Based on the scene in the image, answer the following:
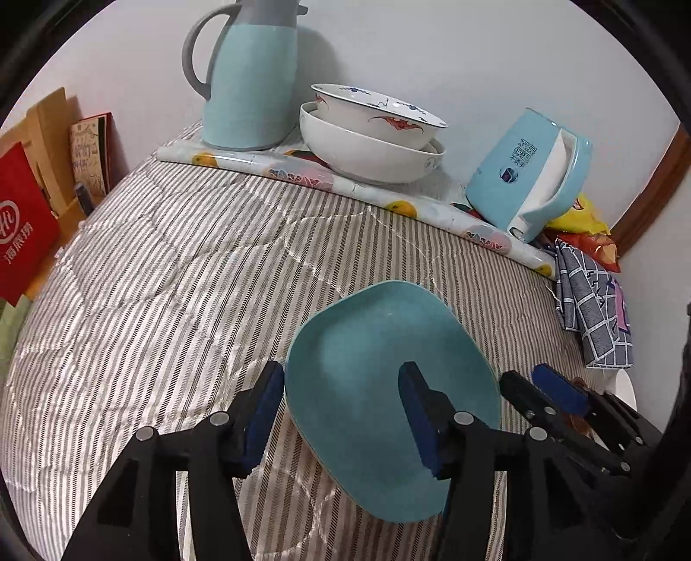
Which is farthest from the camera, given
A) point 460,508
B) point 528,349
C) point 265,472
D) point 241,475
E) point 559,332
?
point 559,332

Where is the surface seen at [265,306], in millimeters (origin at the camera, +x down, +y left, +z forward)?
(5, 58, 201)

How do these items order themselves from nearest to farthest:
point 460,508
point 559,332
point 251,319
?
point 460,508 < point 251,319 < point 559,332

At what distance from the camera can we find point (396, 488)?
13.1 centimetres

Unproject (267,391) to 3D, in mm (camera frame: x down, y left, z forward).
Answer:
(35, 29, 97)

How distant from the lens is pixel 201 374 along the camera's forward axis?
16.1cm

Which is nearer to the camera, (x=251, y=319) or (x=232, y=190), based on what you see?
(x=251, y=319)

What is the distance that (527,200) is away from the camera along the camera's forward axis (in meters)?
0.281

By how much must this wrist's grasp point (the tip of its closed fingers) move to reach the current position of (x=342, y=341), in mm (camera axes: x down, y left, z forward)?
(-8, -1, 47)

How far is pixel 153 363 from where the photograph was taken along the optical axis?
0.153 meters

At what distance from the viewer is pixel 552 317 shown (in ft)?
0.953

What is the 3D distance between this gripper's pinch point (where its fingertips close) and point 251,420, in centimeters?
6.0

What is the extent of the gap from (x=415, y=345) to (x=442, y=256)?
137mm

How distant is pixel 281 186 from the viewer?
281 millimetres

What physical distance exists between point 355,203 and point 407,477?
275 mm

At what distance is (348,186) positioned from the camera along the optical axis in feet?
0.914

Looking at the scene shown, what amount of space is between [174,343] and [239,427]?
128 millimetres

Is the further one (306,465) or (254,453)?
(306,465)

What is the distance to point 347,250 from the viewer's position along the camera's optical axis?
0.252 metres

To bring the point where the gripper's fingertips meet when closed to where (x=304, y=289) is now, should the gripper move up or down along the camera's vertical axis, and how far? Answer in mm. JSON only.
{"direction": "up", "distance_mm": 44}

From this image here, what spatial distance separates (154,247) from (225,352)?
13.1cm

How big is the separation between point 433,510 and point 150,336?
0.229 meters

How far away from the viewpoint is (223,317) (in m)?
0.187

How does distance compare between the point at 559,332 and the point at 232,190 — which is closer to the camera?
the point at 232,190

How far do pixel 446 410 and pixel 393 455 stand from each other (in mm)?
89

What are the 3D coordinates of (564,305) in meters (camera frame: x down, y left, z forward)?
(0.007, -0.327, 0.287)

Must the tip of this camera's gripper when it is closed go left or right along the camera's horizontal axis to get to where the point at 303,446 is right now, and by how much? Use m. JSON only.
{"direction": "left", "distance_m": 0.025}
